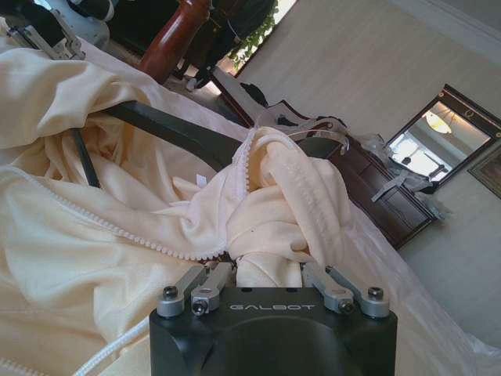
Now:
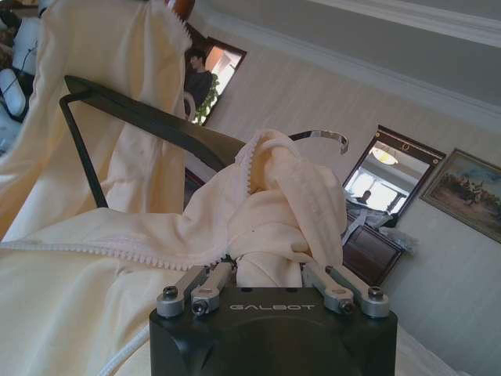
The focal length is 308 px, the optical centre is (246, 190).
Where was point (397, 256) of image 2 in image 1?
[427, 223]
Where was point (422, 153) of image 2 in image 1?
[486, 124]
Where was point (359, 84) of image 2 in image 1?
[436, 33]
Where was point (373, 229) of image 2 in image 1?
[409, 192]
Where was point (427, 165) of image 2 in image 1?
[487, 138]
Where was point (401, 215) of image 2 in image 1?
[441, 185]
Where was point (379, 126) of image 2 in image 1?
[445, 85]
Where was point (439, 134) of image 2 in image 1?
out of view
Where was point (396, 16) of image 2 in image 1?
out of view
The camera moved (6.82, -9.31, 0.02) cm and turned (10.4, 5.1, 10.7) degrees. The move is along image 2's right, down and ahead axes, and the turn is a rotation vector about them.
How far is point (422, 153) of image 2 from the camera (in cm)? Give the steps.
In image 1: (486, 124)
Lens distortion: small
Without the rotation = (486, 124) rotated by (-10.4, -5.1, -10.7) degrees = (428, 146)
Shift in y = 146 - 153 = -7 px, too small to triangulate
Depth by eye ≈ 321.1 cm
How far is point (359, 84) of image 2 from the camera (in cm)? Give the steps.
In image 1: (436, 33)
Lens distortion: small
Without the rotation = (436, 33) rotated by (-10.4, -5.1, -10.7) degrees = (364, 77)
Shift in y = 77 - 84 = -7 px, too small to triangulate
Depth by eye ≈ 373.6 cm
